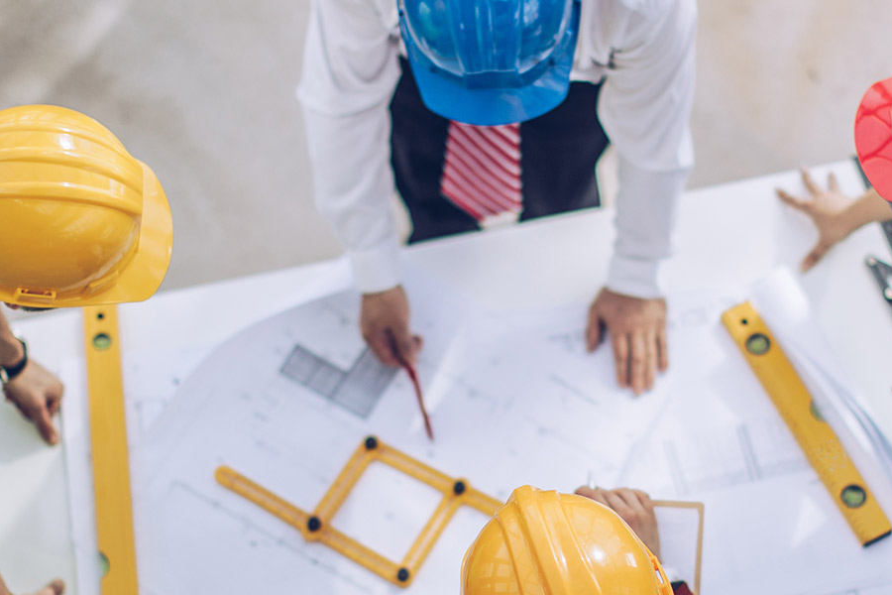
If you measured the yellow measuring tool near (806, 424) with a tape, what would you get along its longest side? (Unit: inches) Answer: 15.3 in
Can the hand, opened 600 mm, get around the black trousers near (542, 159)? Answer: yes
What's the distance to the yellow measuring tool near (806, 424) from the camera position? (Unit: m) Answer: 1.794 m
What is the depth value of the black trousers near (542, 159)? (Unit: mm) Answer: 2065 mm
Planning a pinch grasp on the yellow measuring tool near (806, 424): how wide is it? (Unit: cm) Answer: 5.0 cm
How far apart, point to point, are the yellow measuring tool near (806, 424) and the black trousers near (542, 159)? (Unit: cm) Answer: 61.7 cm
